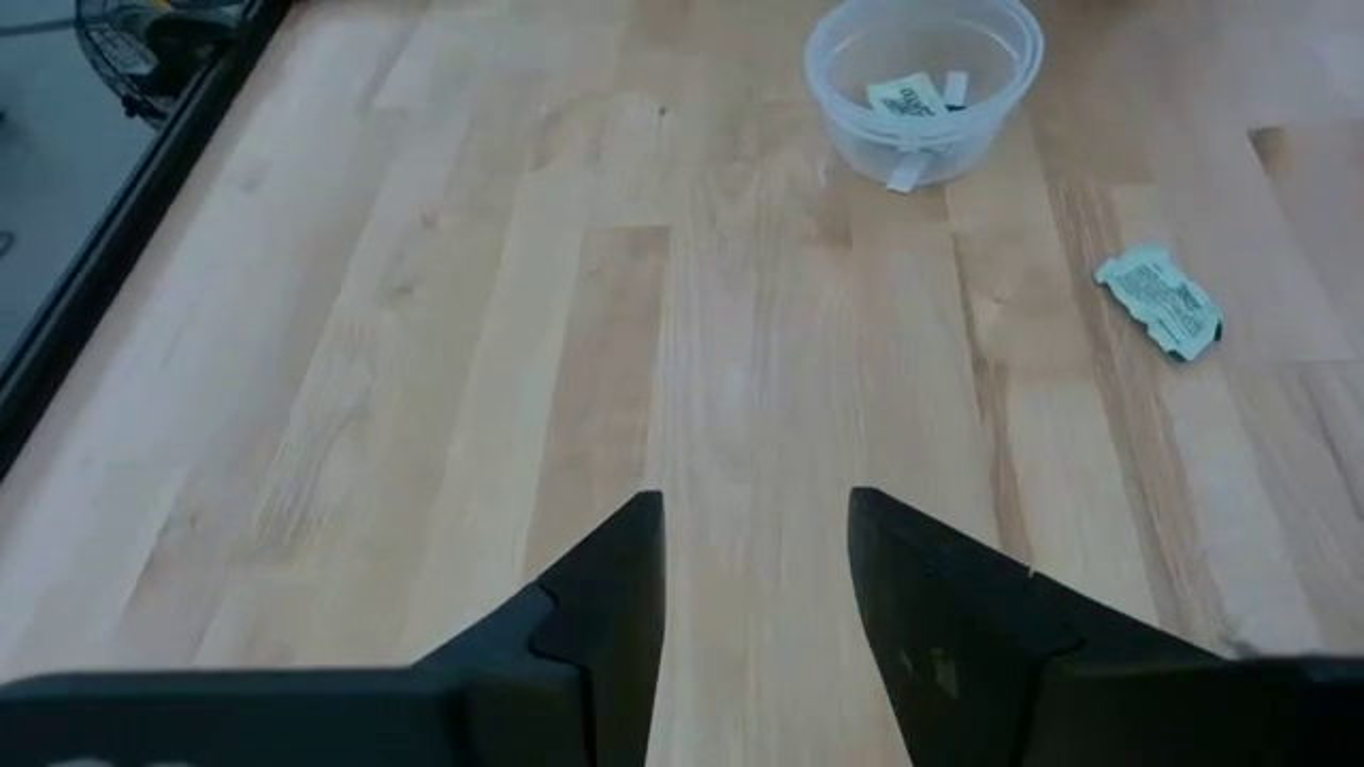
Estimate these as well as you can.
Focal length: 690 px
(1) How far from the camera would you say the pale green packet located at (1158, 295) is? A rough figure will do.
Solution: Close to 29 cm.
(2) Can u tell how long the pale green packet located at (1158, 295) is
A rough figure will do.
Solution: Maybe 5 cm.
